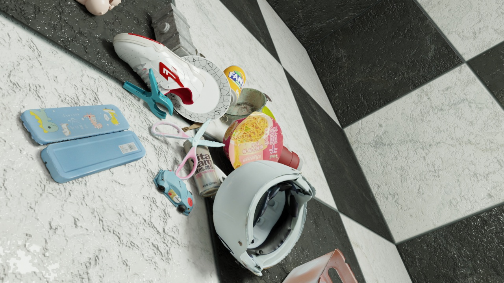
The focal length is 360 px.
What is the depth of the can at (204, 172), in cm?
83.6
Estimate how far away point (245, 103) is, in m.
1.13
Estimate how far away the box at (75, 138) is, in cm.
62.0
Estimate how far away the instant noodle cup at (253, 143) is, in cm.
101.0
